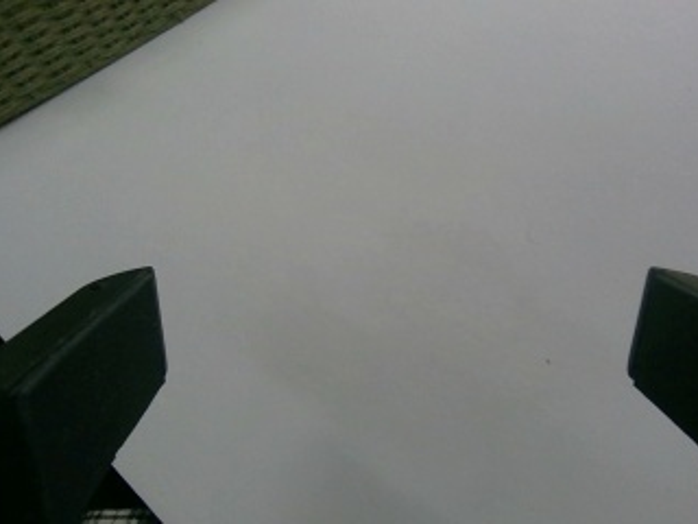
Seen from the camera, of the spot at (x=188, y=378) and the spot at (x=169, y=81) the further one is the spot at (x=169, y=81).
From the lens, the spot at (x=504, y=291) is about twenty-three centimetres away.
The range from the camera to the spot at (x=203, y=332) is twenty-four centimetres.
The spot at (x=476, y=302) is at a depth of twenty-three centimetres.
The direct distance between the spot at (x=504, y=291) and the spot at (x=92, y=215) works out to twenty-six centimetres.
